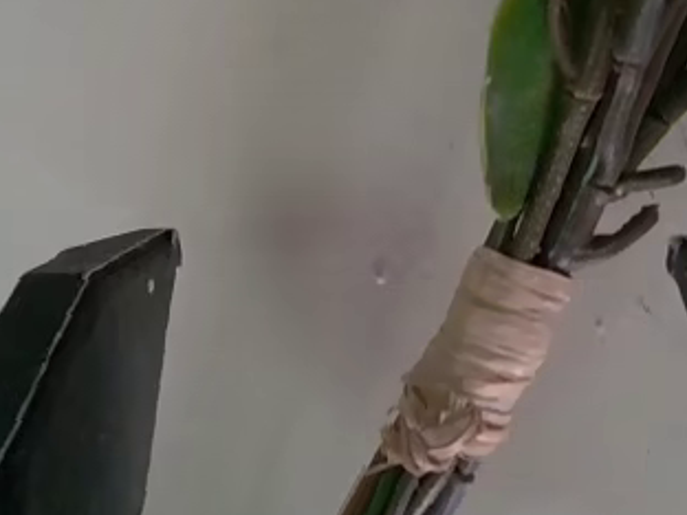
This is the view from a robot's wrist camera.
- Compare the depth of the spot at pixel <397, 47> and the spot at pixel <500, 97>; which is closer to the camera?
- the spot at pixel <500, 97>
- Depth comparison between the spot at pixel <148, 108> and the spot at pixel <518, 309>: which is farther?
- the spot at pixel <148, 108>
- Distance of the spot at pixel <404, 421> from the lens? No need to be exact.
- 5 in
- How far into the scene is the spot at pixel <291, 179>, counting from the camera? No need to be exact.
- 5 in
